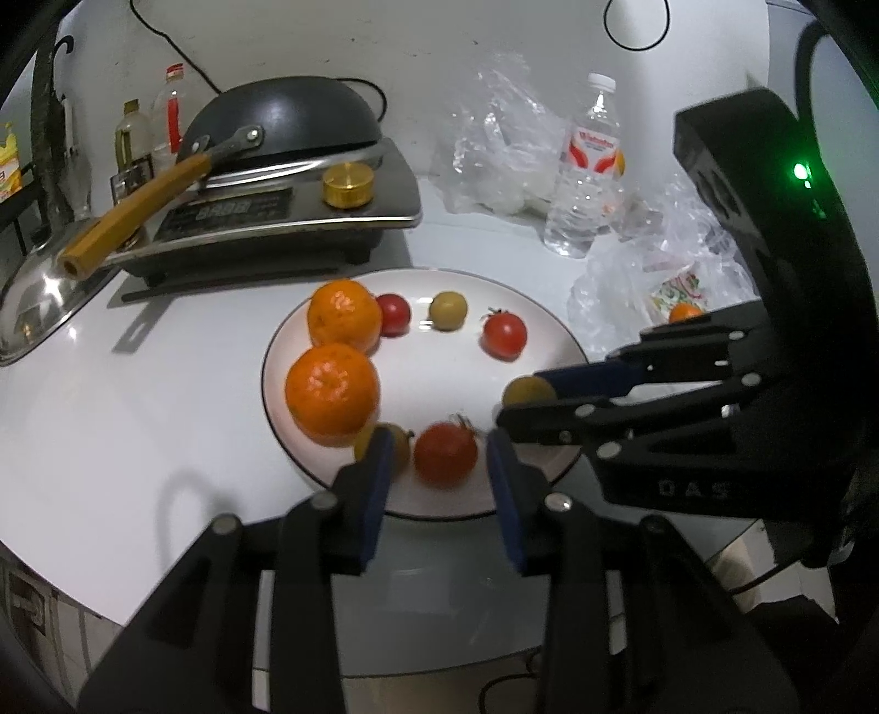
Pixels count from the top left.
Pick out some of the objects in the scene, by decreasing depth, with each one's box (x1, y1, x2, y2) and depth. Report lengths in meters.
- clear plastic bag: [431, 53, 566, 215]; 0.357 m
- clear plastic water bottle: [543, 73, 624, 258]; 0.315 m
- clear plastic bag: [568, 175, 758, 361]; 0.306 m
- black wok: [59, 76, 381, 280]; 0.260 m
- portable induction cooker: [104, 77, 422, 286]; 0.220 m
- red cherry tomato: [376, 294, 411, 337]; 0.204 m
- red cherry tomato: [482, 311, 527, 361]; 0.198 m
- white plate: [263, 269, 586, 520]; 0.194 m
- red cherry tomato: [413, 420, 478, 488]; 0.115 m

